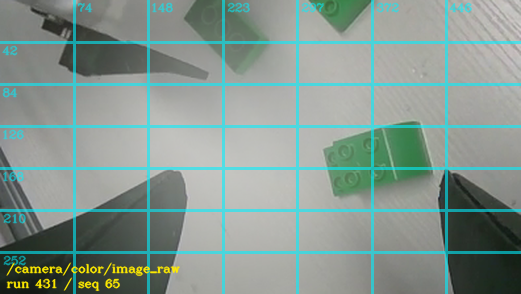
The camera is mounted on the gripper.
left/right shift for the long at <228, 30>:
7 cm left
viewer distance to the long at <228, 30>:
36 cm
